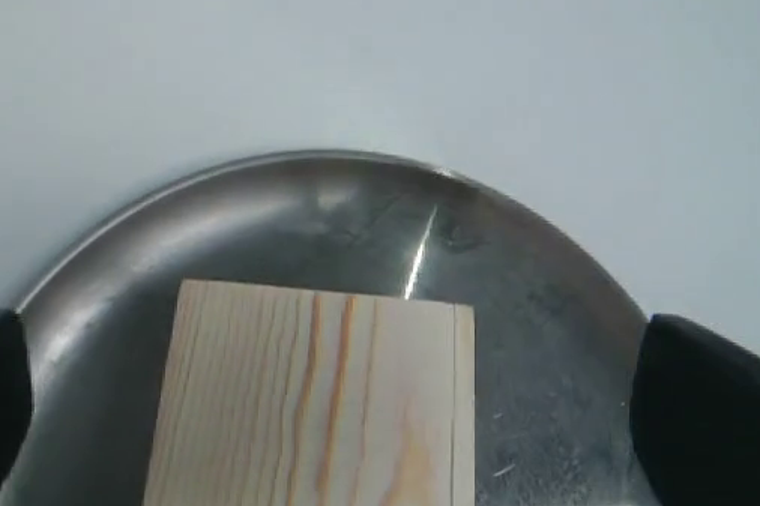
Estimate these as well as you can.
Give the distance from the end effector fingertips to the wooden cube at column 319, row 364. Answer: 6.4 centimeters
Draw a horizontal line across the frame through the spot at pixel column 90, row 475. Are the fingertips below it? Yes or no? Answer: no
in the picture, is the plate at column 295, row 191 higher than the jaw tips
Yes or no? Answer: yes
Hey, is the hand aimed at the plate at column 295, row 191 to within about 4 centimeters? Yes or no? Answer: yes
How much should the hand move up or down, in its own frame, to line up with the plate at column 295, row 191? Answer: down 2.6 centimeters
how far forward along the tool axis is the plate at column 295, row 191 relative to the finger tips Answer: 17.2 centimeters
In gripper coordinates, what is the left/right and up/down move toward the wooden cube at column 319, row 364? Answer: left 0.2 centimeters; down 2.9 centimeters
